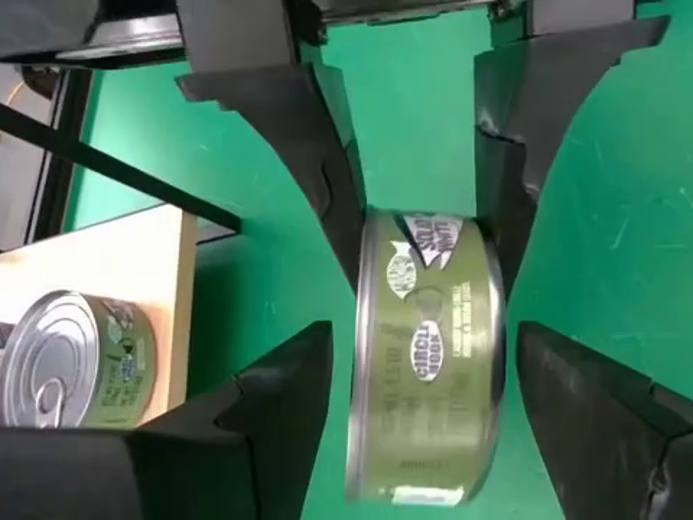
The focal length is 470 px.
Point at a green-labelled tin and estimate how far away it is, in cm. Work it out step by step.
Position in the image: (428, 377)
Opposite edges: (356, 355), (502, 363)
Span in the image = sqrt((502 - 356)^2 + (363 - 355)^2) = 146 px
Real span ≈ 3.0 cm
Depth = focal length * real span / span in the image = 470 * 3.0 / 146 = 9.7 cm
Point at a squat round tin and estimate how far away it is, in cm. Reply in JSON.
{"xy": [78, 376], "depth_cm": 22.1}
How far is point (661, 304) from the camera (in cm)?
18.7
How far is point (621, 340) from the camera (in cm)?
19.0
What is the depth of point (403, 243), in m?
0.11
